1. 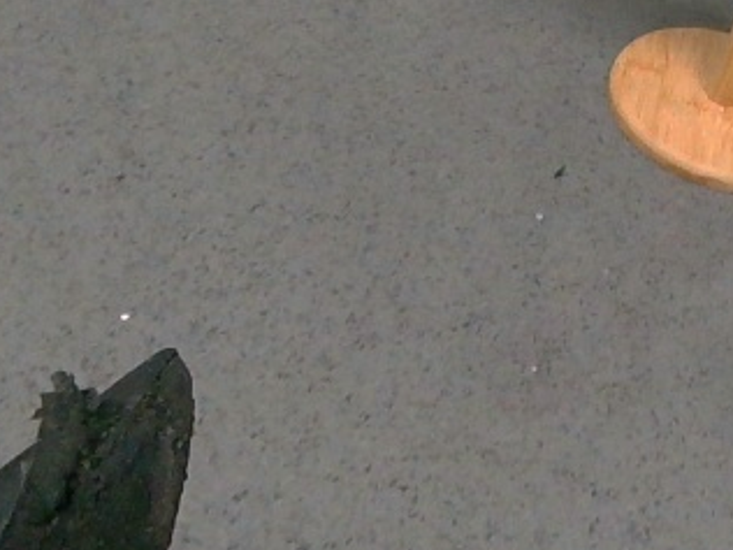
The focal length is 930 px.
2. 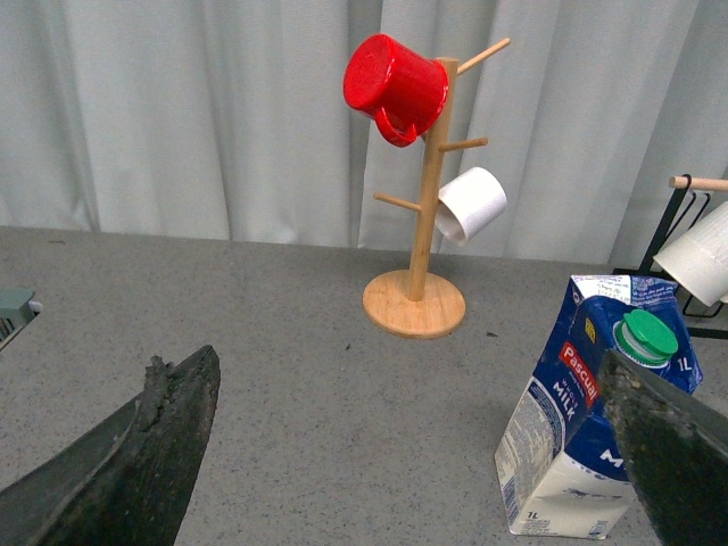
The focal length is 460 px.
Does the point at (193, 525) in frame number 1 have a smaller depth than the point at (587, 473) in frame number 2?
No.
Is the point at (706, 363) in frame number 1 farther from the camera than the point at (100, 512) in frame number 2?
Yes.
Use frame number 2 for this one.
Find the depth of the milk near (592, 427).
About 26.5 cm.
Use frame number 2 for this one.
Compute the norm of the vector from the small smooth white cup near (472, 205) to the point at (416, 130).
About 12.1 cm.
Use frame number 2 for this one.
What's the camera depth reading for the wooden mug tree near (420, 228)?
About 51.2 cm.
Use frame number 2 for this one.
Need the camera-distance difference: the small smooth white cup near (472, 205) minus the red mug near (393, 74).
About 12.6 cm.
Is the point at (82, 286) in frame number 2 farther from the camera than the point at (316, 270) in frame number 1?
Yes.
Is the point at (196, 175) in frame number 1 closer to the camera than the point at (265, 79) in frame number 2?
Yes.
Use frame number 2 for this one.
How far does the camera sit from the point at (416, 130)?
About 41.4 cm.
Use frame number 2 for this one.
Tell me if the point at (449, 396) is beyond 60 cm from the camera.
No.
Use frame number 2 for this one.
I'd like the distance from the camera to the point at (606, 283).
About 27.7 cm.
